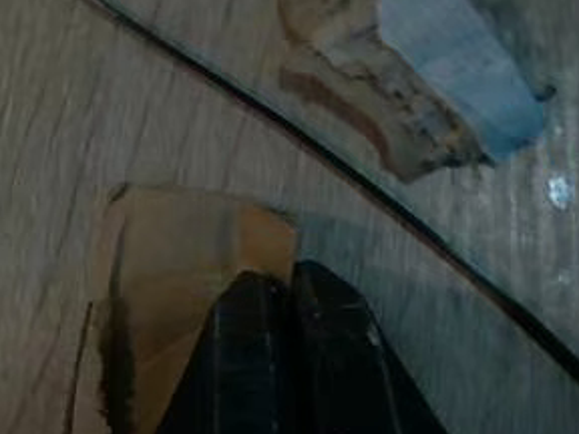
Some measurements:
Q: Which is closer to the camera if you compare the spot at <244, 416> and the spot at <575, 57>?
A: The spot at <244, 416> is closest.
Q: What's the straight distance from the spot at <73, 135> over to the spot at <244, 416>?
A: roughly 7 centimetres
Q: Report the depth value at the spot at <214, 13>.
A: That's 13 centimetres.
Q: What distance separates the spot at <75, 220> from the camera?
A: Its depth is about 13 centimetres.
Q: In this picture, how far from the camera is the spot at <232, 228>?
A: Somewhere near 12 centimetres.
Q: what is distance of the spot at <107, 89> to the camera
A: 13 centimetres from the camera.
Q: What's the camera's distance to the spot at <73, 135>?
A: The camera is 13 centimetres from the spot at <73, 135>.
Q: need distance the spot at <575, 57> to the spot at <214, 13>
A: My estimate is 6 centimetres.
